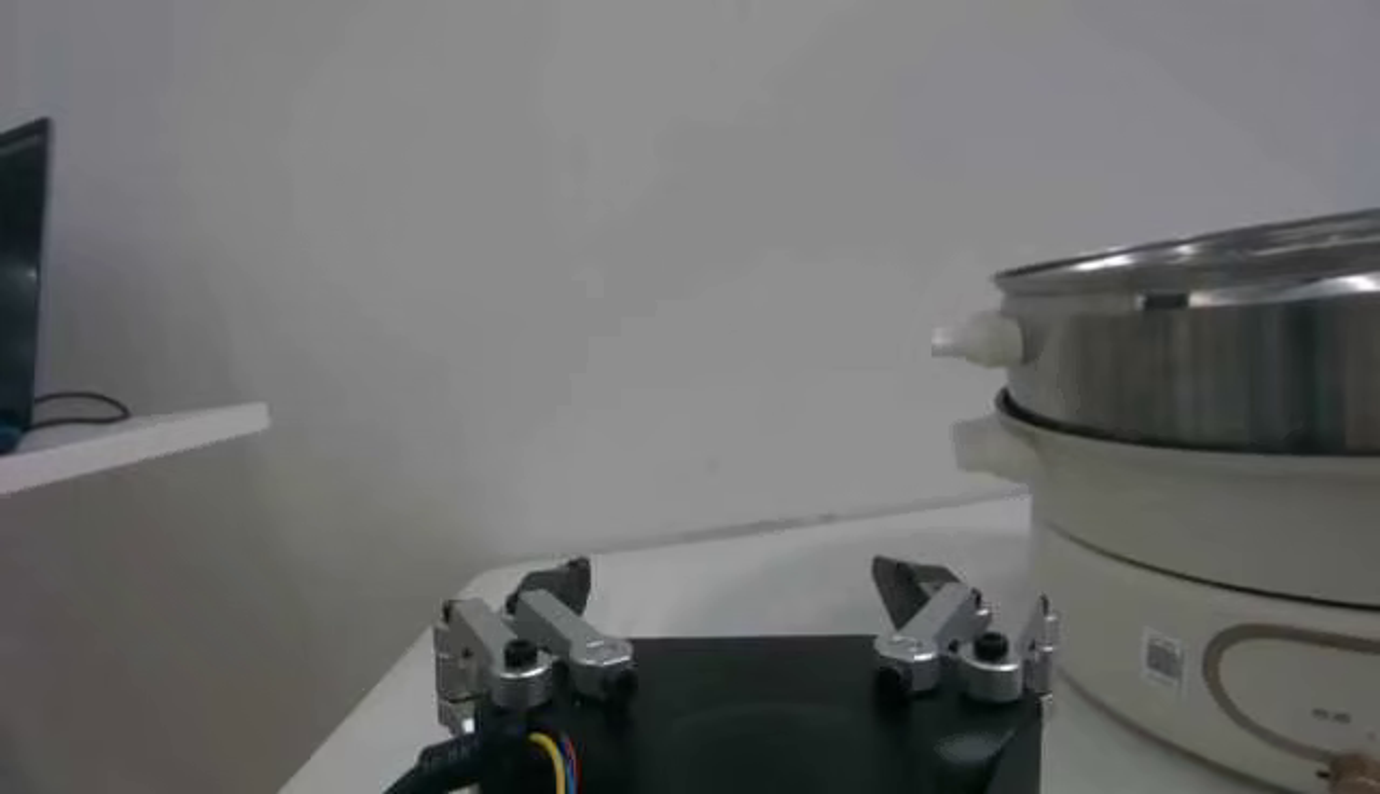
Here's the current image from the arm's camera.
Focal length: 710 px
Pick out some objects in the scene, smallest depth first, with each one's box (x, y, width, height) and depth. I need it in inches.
stainless steel steamer pot: [934, 209, 446, 246]; 9.6 in
white electric cooker: [934, 211, 446, 583]; 10.6 in
white wall shelf: [0, 403, 270, 93]; 14.1 in

